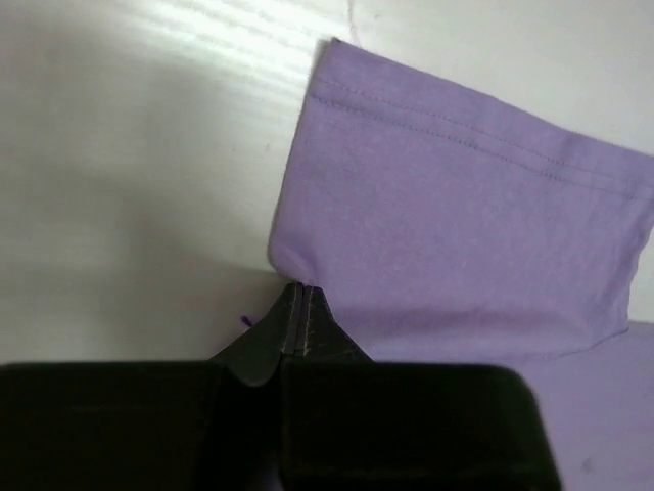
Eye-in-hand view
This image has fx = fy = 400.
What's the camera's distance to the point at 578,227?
188 millimeters, roughly.

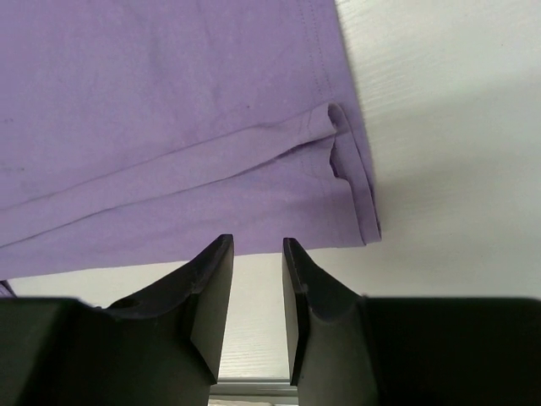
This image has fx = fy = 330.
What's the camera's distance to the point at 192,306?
80 millimeters, roughly.

